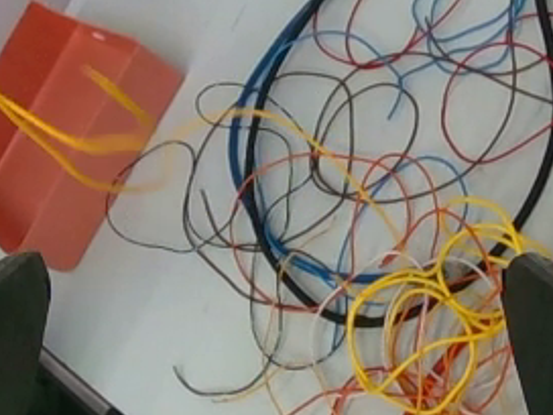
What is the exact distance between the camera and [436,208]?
1.594 feet

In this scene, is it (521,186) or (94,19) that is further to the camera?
(94,19)

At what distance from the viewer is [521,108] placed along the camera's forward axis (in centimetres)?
47.5

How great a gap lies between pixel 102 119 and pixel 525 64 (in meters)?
0.320

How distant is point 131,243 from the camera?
2.077 ft

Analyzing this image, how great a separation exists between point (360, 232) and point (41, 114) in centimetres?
38.5

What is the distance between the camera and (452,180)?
0.487 m

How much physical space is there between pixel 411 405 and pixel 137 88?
331 millimetres

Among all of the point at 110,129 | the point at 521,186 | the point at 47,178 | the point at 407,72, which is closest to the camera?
the point at 521,186

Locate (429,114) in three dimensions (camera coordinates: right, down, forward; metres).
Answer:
(0.099, -0.060, 0.511)

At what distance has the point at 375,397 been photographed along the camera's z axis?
46.8 centimetres

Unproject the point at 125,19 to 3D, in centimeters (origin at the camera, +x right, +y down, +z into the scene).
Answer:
(-14.2, -17.6, 73.8)

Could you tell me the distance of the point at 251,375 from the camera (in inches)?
20.66

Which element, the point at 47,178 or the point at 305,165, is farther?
the point at 47,178

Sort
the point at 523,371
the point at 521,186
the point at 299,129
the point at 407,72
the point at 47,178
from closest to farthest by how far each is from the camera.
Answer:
the point at 523,371, the point at 521,186, the point at 407,72, the point at 299,129, the point at 47,178

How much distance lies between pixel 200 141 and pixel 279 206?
106 millimetres

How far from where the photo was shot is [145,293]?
1.987ft

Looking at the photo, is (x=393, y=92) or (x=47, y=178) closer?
(x=393, y=92)

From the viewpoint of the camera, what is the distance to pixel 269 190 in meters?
0.567

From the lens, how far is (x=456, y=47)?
51.5cm

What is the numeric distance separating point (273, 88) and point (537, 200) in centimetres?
22.8

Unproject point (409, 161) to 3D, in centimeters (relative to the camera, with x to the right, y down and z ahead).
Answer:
(8.5, -3.0, 50.8)

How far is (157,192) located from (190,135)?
5.2 centimetres
